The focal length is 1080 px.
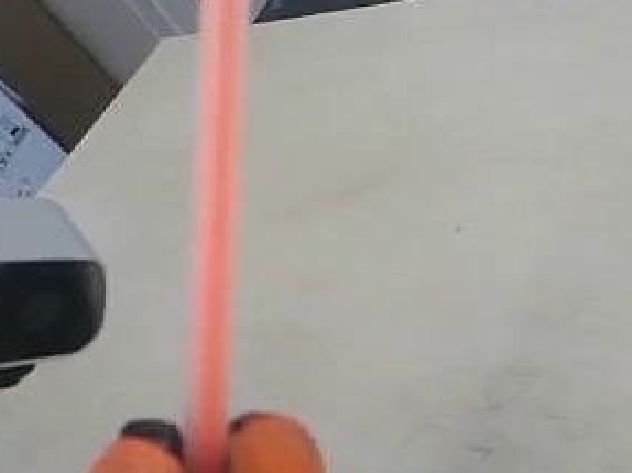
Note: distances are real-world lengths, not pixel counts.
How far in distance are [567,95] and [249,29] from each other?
42.6cm

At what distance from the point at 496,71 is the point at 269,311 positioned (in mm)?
232

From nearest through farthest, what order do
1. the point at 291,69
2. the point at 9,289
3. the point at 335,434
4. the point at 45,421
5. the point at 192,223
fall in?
1. the point at 9,289
2. the point at 335,434
3. the point at 45,421
4. the point at 192,223
5. the point at 291,69

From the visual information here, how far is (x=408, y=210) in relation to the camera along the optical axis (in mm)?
708

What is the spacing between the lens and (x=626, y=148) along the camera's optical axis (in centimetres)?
63.9

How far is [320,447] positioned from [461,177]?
0.678ft

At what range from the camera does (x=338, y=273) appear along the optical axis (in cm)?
70.1

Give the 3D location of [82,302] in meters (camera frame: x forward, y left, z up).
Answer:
(0.200, 0.043, -0.012)

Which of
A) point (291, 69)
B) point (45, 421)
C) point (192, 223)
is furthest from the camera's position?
point (291, 69)

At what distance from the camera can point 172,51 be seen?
1103 millimetres

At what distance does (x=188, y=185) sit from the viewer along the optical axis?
88.6 cm

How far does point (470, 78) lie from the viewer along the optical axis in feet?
2.549

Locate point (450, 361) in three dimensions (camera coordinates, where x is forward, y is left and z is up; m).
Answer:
(0.593, -0.071, -0.067)

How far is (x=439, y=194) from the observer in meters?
0.704

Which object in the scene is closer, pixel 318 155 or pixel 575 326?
pixel 575 326

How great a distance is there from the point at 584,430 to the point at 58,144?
1566 millimetres

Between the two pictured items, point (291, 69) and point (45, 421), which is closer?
point (45, 421)

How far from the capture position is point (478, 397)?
0.566m

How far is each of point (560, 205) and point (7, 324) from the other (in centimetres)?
48.6

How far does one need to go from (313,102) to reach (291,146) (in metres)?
0.052

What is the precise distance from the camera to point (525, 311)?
59.1 cm

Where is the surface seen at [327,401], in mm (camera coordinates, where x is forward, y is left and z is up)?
(623, -6, -94)

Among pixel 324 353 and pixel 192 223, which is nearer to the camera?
pixel 324 353
